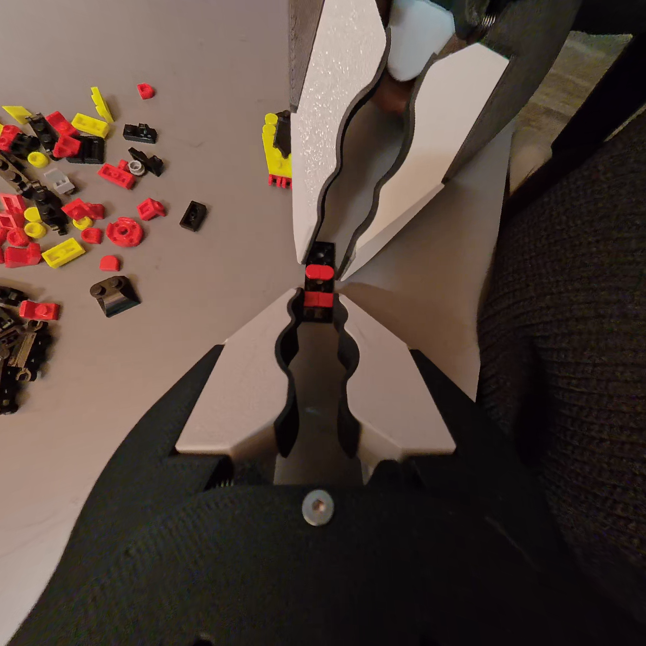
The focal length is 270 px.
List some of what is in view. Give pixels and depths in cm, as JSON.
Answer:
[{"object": "yellow partial build", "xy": [278, 153], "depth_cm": 16.0}, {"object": "red square tile", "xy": [318, 299], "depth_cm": 15.0}, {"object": "grey table", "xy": [209, 70], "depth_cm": 17.7}, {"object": "red rounded tile", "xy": [319, 272], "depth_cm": 15.2}]

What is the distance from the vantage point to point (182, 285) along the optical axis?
14.6 cm

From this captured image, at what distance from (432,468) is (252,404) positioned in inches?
1.86

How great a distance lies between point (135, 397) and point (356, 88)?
164 millimetres

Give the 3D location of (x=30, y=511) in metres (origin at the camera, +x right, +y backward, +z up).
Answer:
(-0.125, -0.116, -0.081)

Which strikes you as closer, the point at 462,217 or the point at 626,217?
the point at 626,217

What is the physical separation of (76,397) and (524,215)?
0.263 m

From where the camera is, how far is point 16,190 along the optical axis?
13.9 centimetres

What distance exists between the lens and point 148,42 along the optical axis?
17.4 cm

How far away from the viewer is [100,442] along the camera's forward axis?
125 millimetres

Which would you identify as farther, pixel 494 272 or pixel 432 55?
pixel 494 272

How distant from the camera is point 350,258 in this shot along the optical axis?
134mm

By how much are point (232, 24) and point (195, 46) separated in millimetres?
33

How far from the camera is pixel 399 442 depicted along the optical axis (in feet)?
0.215

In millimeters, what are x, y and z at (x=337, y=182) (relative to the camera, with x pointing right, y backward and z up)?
(10, -173, 90)

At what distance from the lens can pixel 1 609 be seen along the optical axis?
0.354 feet

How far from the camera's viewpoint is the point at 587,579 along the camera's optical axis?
13.9cm

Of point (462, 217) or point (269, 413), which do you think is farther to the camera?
point (462, 217)
